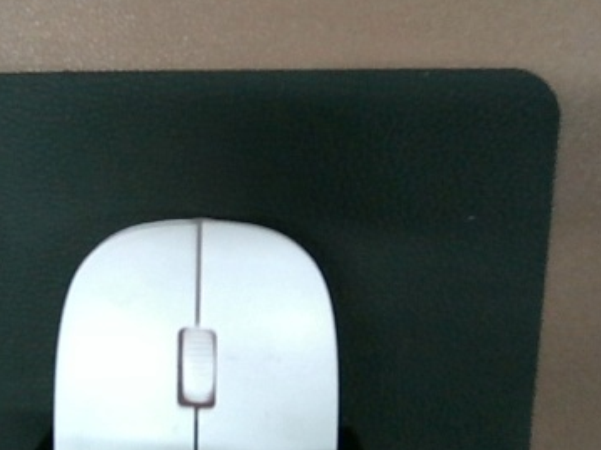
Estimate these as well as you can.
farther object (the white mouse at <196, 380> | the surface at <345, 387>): The surface at <345, 387>.
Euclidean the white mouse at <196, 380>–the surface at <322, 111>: 2.5 inches.
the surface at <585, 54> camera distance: 5.8 inches.
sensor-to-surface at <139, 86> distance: 5.6 inches.
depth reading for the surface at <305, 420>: 5.3 inches.
